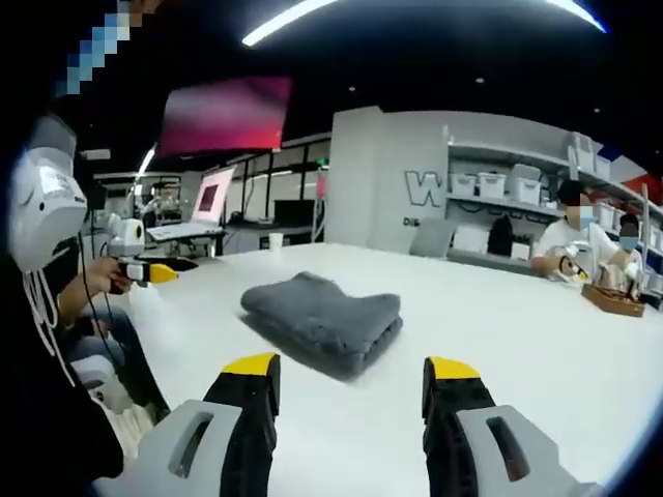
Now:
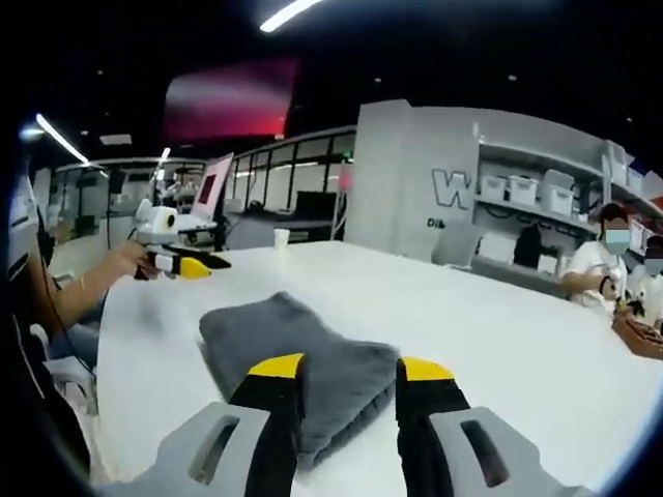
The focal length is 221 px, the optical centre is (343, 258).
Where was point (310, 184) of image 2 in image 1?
[286, 193]
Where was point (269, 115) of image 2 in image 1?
[266, 130]
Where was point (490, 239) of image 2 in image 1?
[463, 233]
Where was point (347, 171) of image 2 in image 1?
[324, 177]
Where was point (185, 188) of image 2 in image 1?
[166, 203]
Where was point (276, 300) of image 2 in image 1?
[299, 277]
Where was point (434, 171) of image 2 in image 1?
[407, 173]
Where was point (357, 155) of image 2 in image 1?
[333, 162]
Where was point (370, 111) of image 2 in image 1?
[343, 118]
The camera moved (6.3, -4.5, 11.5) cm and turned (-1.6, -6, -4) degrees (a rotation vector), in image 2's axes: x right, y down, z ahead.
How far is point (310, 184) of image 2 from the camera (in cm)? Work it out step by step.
Same point in image 1: (286, 193)
Lens distortion: small
With the camera's turn undone = (286, 193) rotated by (1.6, 6, 4) degrees = (315, 185)
Shift in x = 315 - 310 = 5 px, too small to triangulate
Estimated depth ≈ 422.2 cm
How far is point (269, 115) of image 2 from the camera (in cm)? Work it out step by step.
Same point in image 1: (266, 130)
Lens distortion: too large to triangulate
Estimated depth ≈ 58.4 cm
